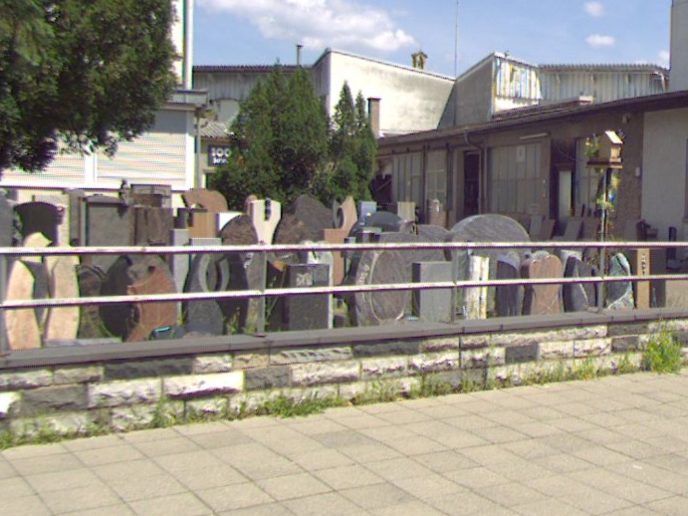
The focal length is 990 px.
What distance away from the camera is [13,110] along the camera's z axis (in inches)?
683

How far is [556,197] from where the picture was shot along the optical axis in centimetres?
2416

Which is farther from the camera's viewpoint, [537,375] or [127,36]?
[127,36]

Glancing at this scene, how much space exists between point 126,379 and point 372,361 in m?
1.59

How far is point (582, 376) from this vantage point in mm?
7627

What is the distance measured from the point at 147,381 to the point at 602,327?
3599 millimetres

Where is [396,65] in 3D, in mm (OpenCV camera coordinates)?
(2433, -8244, 44081)

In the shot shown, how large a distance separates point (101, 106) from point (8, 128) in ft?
5.58

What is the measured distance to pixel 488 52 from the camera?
41206 millimetres

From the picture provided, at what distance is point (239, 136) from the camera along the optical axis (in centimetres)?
1928

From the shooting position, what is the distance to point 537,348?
24.3ft

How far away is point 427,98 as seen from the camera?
146 ft

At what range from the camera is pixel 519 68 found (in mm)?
41170

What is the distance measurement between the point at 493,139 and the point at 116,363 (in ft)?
74.4

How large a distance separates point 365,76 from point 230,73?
7415 millimetres

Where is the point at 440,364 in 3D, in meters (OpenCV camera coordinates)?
(0.70, 0.72, 7.00)

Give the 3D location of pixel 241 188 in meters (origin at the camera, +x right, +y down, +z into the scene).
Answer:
(-1.78, -1.23, 18.67)

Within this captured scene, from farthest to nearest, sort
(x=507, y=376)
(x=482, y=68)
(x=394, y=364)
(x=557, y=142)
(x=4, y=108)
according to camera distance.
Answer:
(x=482, y=68), (x=557, y=142), (x=4, y=108), (x=507, y=376), (x=394, y=364)

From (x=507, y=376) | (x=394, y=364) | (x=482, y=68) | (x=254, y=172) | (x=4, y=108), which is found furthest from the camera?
(x=482, y=68)

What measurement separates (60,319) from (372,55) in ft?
123

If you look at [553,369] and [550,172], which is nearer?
[553,369]

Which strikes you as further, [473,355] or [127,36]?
[127,36]

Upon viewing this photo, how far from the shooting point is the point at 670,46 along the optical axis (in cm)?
2798
